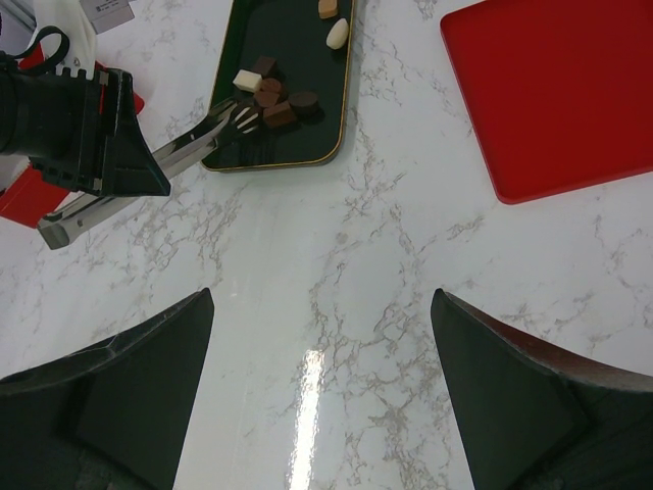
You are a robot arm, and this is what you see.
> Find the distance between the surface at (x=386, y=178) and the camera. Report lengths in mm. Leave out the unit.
425
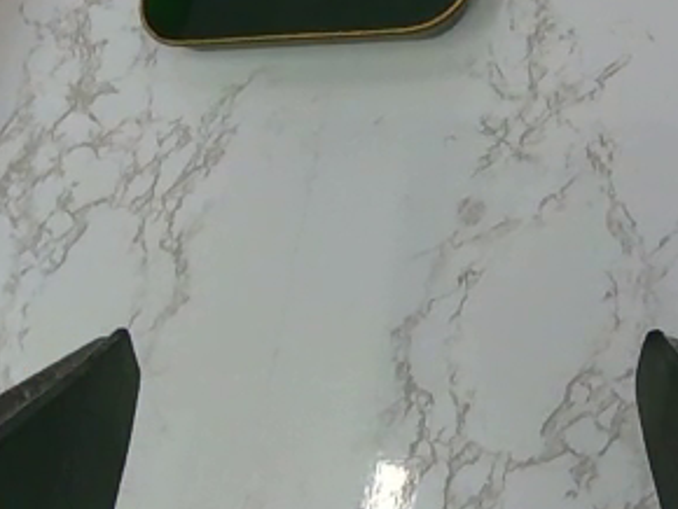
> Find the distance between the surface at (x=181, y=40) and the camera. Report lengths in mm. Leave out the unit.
466
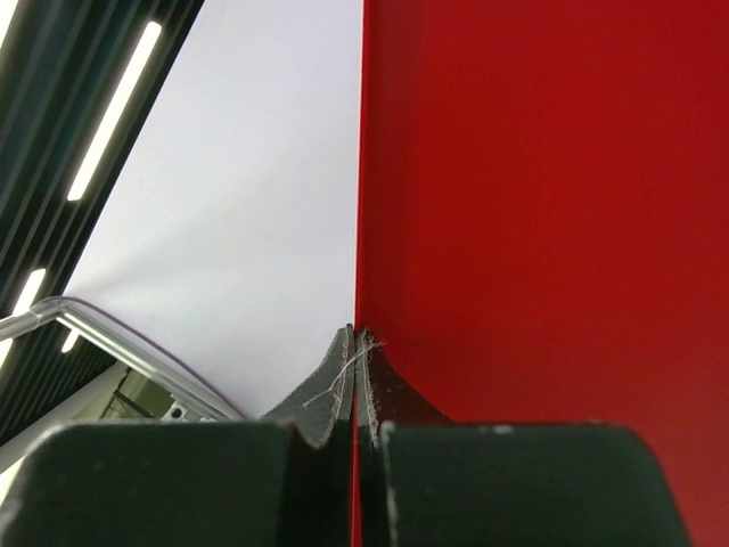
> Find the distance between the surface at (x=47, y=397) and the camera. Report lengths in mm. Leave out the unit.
3963
